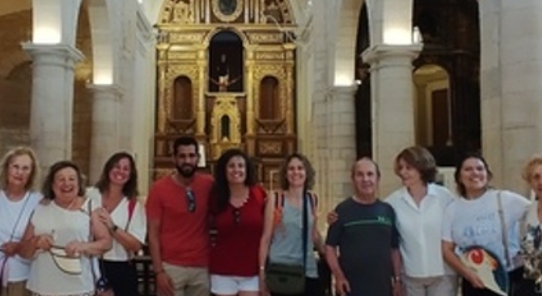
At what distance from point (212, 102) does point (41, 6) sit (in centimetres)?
1454

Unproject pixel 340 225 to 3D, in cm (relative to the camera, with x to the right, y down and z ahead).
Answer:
(39, 43, 385)

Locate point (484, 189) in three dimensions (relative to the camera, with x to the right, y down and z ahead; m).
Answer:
(1.17, 0.22, 3.78)

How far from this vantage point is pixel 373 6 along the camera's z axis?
10.9 meters

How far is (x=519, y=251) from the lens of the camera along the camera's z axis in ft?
11.6

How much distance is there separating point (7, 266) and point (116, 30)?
489 inches

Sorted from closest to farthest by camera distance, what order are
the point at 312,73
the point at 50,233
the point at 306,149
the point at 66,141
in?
the point at 50,233, the point at 66,141, the point at 312,73, the point at 306,149

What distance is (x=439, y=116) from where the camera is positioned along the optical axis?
753 inches

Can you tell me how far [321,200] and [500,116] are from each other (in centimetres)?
1016

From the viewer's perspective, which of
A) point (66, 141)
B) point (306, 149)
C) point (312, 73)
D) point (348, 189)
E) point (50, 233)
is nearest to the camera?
point (50, 233)

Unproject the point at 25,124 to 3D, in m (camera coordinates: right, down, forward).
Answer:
(-6.36, -0.60, 17.07)

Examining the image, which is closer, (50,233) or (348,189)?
(50,233)

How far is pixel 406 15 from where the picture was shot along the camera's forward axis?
10183mm

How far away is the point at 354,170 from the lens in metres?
3.83

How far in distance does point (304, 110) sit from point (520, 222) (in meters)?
20.5

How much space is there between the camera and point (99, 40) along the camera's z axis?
48.2ft

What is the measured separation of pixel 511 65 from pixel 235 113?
1887 cm

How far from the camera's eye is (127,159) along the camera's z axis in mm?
3846

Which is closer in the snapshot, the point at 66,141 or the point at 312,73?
the point at 66,141

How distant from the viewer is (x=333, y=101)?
15292 millimetres

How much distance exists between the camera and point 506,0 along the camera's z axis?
5935 mm

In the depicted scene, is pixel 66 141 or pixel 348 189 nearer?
pixel 66 141

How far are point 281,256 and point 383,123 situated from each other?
6.89 m
